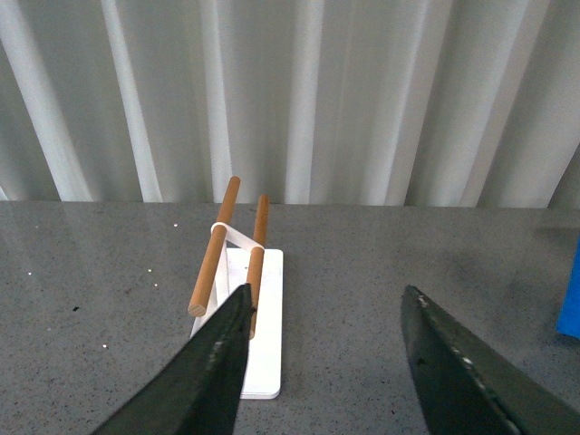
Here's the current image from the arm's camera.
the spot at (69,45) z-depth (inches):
22.8
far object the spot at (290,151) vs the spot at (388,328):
spot at (290,151)
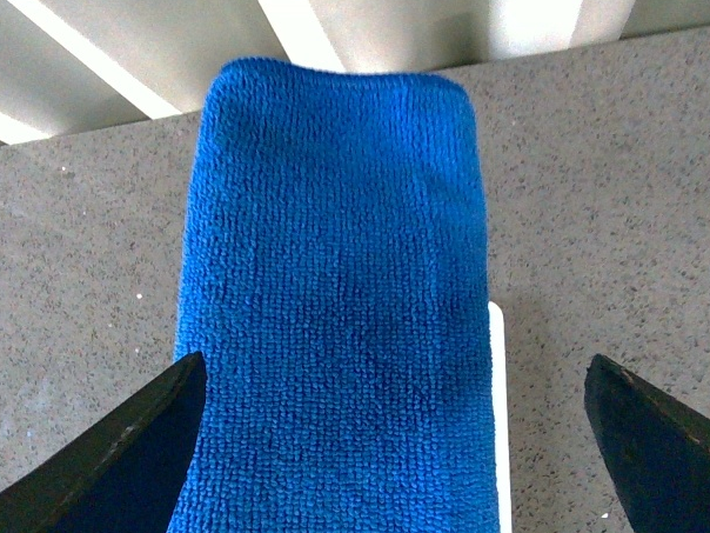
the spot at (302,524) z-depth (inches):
4.6
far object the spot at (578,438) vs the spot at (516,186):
spot at (516,186)
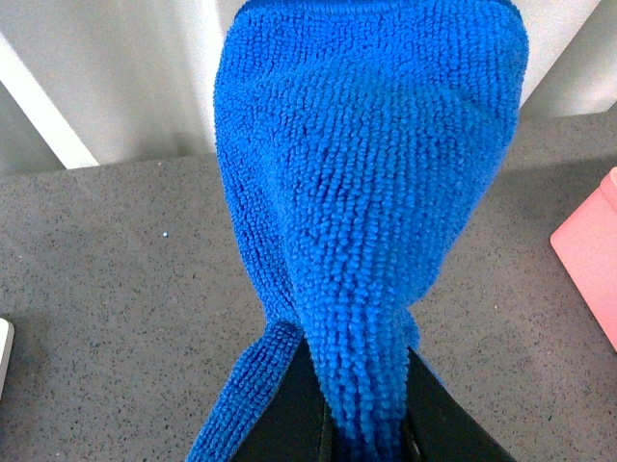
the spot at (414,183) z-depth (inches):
2.9
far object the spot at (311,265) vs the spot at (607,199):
spot at (607,199)
